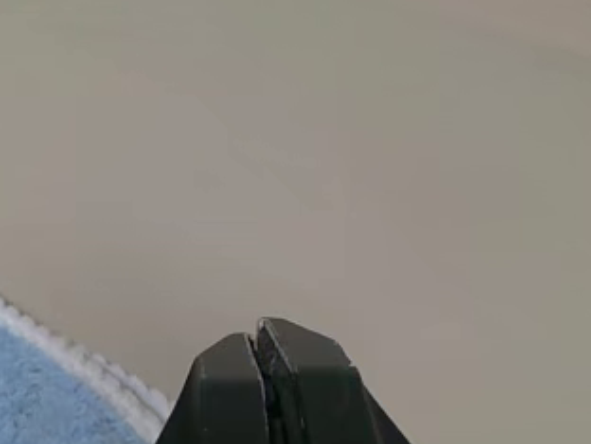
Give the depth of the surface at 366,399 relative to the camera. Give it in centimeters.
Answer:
7.3
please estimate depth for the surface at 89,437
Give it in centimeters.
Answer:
17.2
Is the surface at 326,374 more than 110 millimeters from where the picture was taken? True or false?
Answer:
False
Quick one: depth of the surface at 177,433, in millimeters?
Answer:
71
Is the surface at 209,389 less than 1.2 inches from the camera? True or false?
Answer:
False
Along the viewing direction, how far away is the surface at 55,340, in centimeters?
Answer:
20.5
